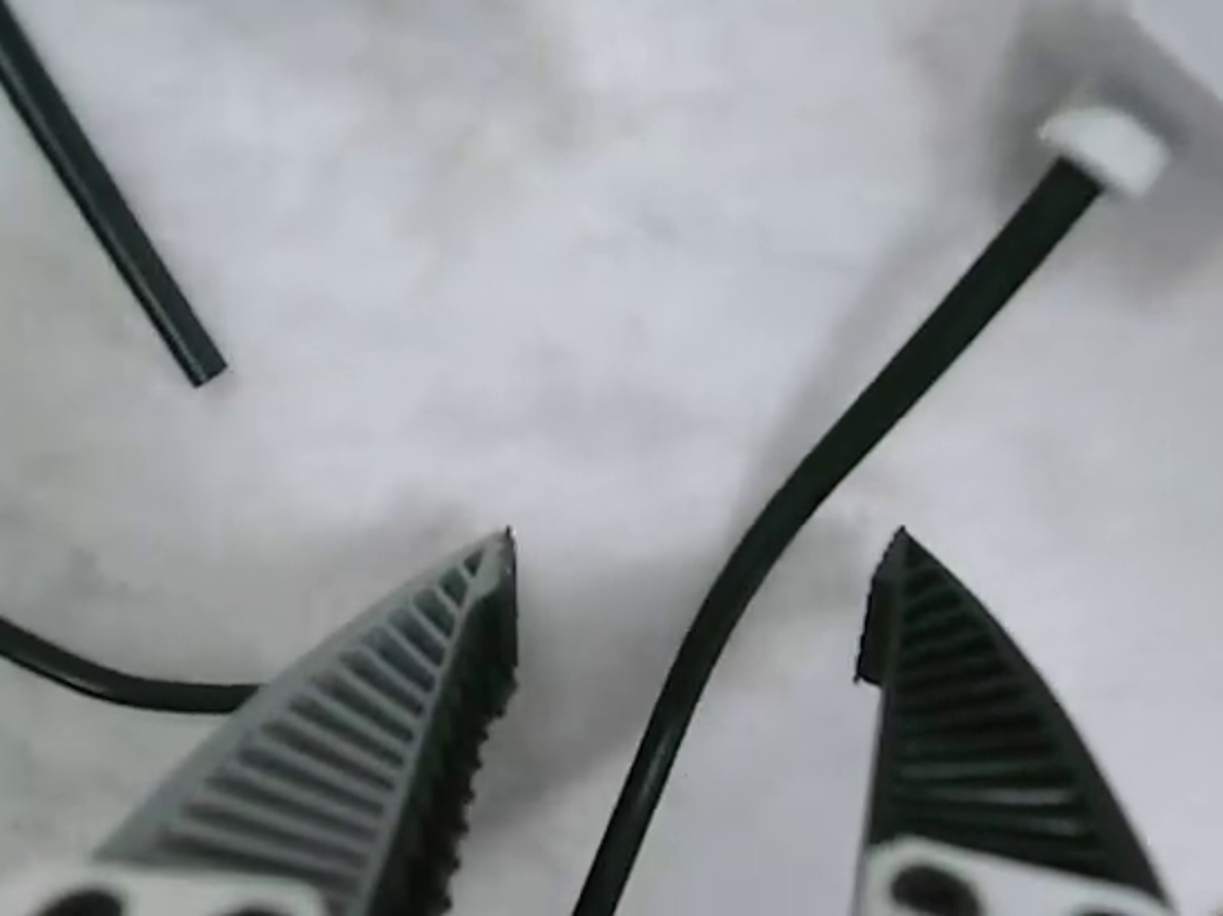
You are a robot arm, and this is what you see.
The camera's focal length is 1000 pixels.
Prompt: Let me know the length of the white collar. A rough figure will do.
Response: 12 mm

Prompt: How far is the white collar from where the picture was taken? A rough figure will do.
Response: 100 mm

